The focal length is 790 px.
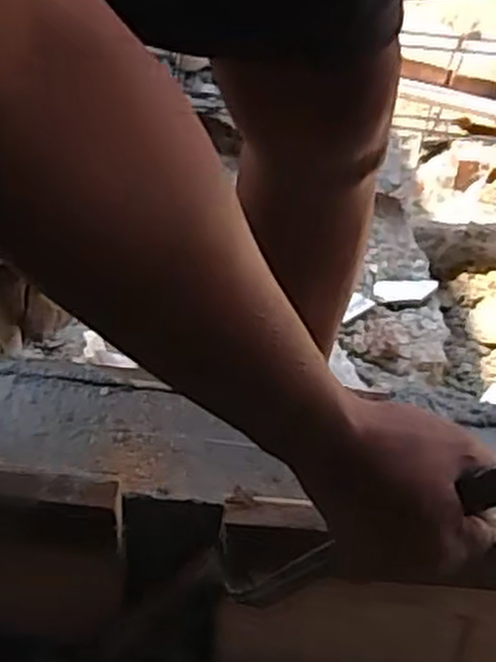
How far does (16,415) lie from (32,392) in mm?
29

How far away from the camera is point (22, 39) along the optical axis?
23.1 centimetres

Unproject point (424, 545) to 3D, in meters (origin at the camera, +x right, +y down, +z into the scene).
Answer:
(0.085, 0.104, 0.378)

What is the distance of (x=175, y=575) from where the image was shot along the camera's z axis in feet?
2.020

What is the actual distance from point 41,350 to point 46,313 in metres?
0.292

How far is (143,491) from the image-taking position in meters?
0.621

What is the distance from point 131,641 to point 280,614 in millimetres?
134

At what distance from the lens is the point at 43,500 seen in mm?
548

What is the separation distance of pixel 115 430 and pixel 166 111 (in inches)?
16.86

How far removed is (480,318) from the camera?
1.463 m

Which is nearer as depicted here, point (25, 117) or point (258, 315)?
point (25, 117)

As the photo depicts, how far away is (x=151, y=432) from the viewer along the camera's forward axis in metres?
0.673

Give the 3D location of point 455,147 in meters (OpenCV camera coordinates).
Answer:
(0.469, -0.407, 1.916)

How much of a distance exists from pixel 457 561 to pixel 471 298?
1.169 meters

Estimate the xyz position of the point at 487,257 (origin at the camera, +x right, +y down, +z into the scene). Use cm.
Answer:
(45.1, -13.2, 156.8)

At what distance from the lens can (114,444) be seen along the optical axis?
2.156 ft

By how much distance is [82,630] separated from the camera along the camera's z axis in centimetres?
70.0

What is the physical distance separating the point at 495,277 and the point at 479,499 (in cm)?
118.4

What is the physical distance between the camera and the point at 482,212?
1.855m
